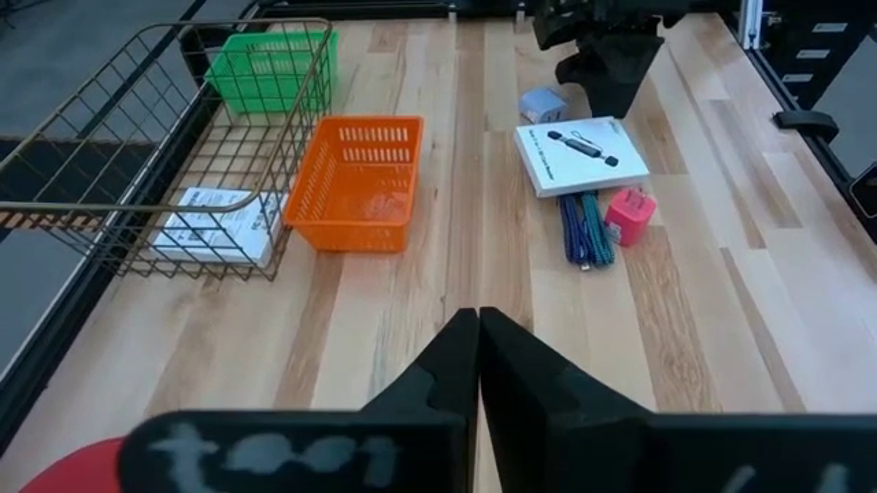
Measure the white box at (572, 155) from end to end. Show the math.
Real span ≈ 11.7 cm
Edges: (525, 163), (634, 146)
Span in pixels = √((634 − 525)² + (163 − 146)²) = 110 px
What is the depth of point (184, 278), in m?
0.42
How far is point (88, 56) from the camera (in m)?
2.32
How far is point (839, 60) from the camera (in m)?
0.74
